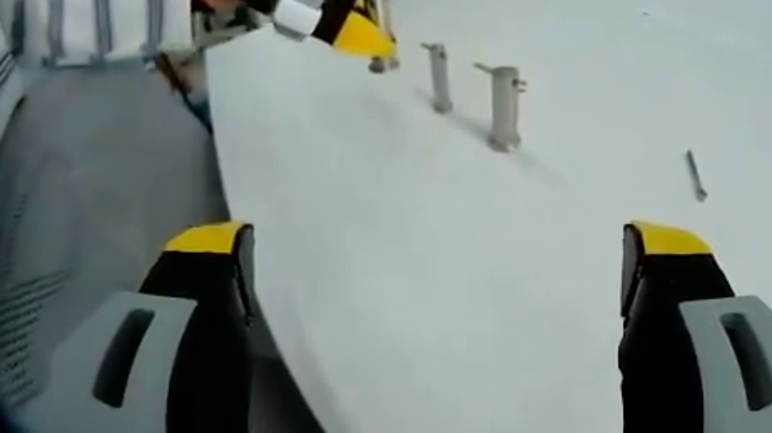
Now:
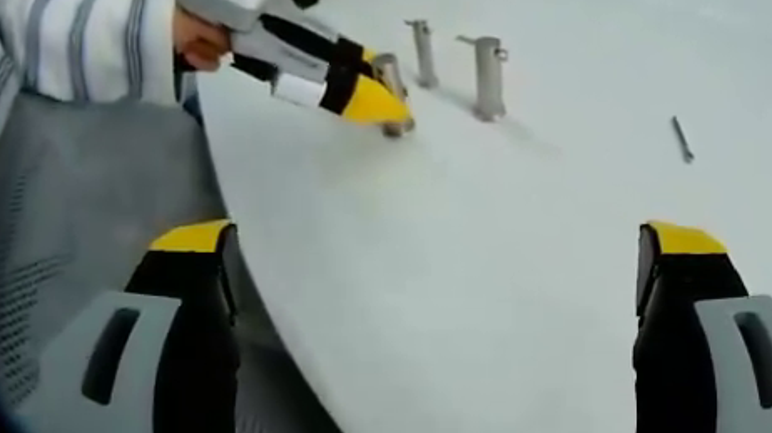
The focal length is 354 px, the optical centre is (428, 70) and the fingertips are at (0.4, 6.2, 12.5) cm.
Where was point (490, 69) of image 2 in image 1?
[507, 100]
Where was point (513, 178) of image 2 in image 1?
[524, 210]
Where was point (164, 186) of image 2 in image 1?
[171, 197]
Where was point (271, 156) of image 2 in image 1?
[280, 171]
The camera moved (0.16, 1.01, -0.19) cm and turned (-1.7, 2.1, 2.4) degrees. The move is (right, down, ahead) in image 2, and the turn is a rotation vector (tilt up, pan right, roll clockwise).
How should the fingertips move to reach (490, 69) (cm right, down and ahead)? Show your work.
Same point in image 1: (507, 100)
Lens distortion: too large to triangulate
Estimated depth ≈ 24.9 cm
Right of the camera = (x - centre x) · depth / focal length = (490 - 428) · 24.9 / 354 = 4.4 cm
Down from the camera = (y - centre y) · depth / focal length = (69 - 70) · 24.9 / 354 = -0.1 cm
Offset = (right, down, depth) - fingertips = (4.4, -0.1, 24.9) - (0.4, 6.2, 12.5) = (4.0, -6.3, 12.4) cm
Between the fingers? no
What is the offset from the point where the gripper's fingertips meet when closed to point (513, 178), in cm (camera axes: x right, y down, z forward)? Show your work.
Same point in image 1: (524, 210)
Lens distortion: too large to triangulate
Estimated depth ≈ 21.8 cm
Right of the camera ≈ 5.5 cm
Down from the camera ≈ 7.0 cm
Offset = (right, down, depth) - fingertips = (5.5, 7.0, 21.8) - (0.4, 6.2, 12.5) = (5.1, 0.8, 9.3) cm
Between the fingers? no
